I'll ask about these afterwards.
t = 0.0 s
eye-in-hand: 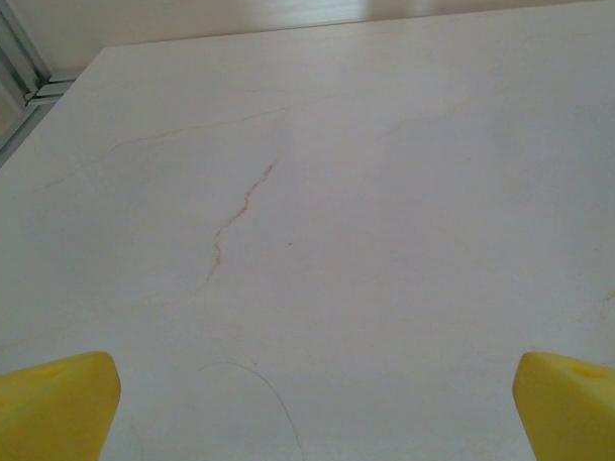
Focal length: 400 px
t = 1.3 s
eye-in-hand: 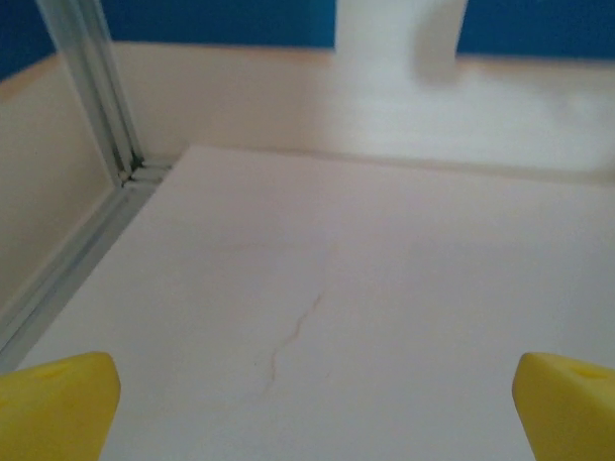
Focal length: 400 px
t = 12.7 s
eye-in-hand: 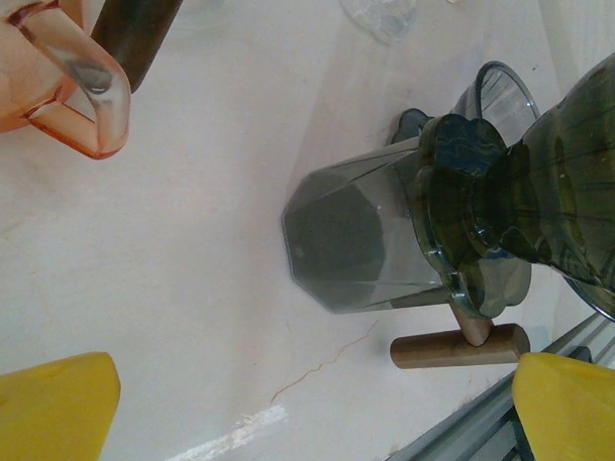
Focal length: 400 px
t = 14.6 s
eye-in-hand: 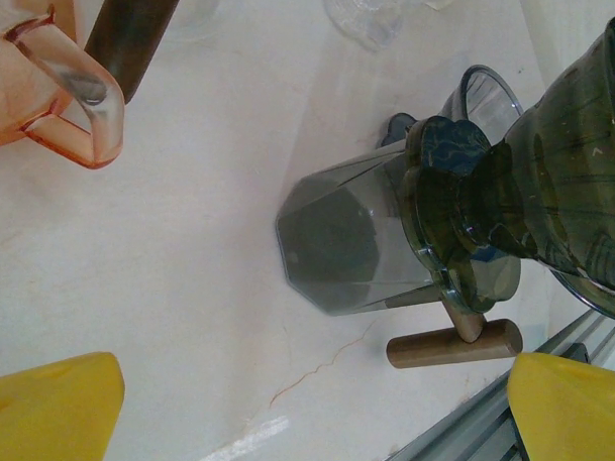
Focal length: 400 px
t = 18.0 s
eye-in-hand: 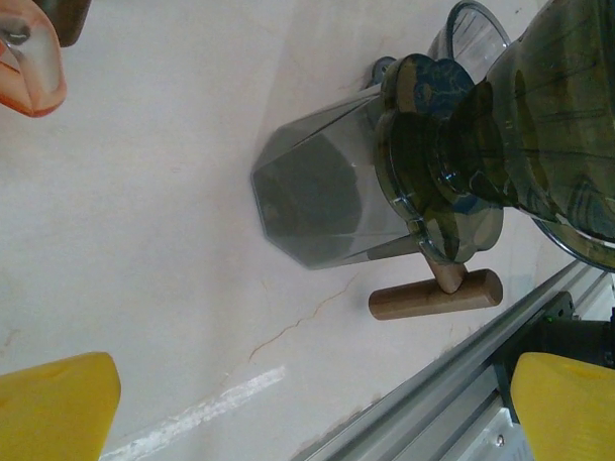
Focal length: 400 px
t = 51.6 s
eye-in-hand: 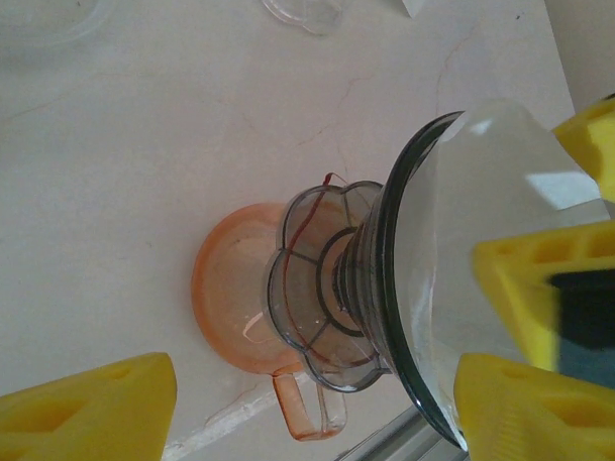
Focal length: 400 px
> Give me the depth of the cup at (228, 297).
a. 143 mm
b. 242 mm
b
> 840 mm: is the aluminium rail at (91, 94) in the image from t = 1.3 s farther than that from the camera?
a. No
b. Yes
a
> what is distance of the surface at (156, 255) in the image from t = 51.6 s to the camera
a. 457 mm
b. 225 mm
b
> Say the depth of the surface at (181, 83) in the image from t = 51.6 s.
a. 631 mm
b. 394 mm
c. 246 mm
c
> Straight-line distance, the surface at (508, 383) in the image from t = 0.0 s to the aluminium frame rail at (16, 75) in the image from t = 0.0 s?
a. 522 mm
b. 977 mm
a
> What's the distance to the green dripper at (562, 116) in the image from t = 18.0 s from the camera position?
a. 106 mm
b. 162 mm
a
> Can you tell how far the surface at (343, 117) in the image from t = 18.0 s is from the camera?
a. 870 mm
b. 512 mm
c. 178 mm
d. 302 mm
c
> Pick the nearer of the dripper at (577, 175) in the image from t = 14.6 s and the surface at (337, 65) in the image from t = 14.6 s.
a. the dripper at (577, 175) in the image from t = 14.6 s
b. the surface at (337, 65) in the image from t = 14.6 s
a
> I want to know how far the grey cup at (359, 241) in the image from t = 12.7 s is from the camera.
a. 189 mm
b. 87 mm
a
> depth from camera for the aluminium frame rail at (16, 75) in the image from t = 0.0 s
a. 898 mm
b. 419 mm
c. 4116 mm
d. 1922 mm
b
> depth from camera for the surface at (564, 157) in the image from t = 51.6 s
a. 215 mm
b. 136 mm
b
